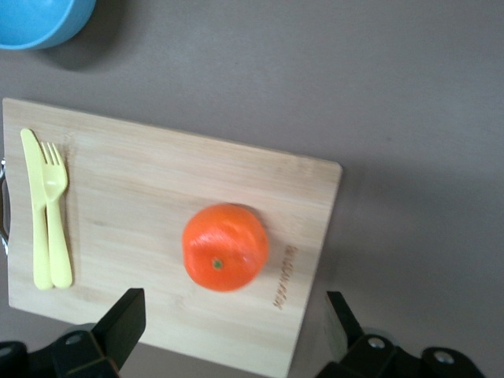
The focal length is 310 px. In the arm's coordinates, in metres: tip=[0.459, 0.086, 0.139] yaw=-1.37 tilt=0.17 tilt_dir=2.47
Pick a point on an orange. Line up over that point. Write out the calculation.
Orange: at (224, 239)
Where the gripper would land: (254, 249)
Gap right in the picture ≈ -0.024 m
Gap up in the picture ≈ 0.010 m
Picture right, in the arm's axes = (cos(yaw), sin(yaw)) = (cos(-1.37), sin(-1.37)) = (0.199, -0.980)
Picture up, in the arm's axes = (-sin(yaw), cos(yaw)) = (0.980, 0.199)
Move = gap right × picture right + gap up × picture up = -0.024 × (0.199, -0.980) + 0.010 × (0.980, 0.199) = (0.005, 0.026) m
New position = tip + move = (0.459, 0.086) + (0.005, 0.026) = (0.464, 0.112) m
Distance to move = √(0.005² + 0.026²) = 0.026 m
Lined up already (within 0.02 m)? 0.026 ≥ 0.02, so no
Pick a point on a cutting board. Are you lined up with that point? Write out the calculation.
Cutting board: at (140, 179)
Where the gripper would land: (254, 249)
Gap right in the picture ≈ -0.116 m
Gap up in the picture ≈ 0.050 m
Picture right, in the arm's axes = (cos(yaw), sin(yaw)) = (cos(-1.37), sin(-1.37)) = (0.199, -0.980)
Picture up, in the arm's axes = (-sin(yaw), cos(yaw)) = (0.980, 0.199)
Move = gap right × picture right + gap up × picture up = -0.116 × (0.199, -0.980) + 0.050 × (0.980, 0.199) = (0.026, 0.124) m
New position = tip + move = (0.459, 0.086) + (0.026, 0.124) = (0.485, 0.210) m
Distance to move = √(0.026² + 0.124²) = 0.127 m
Lined up (within 0.02 m)? 0.127 ≥ 0.02, so no
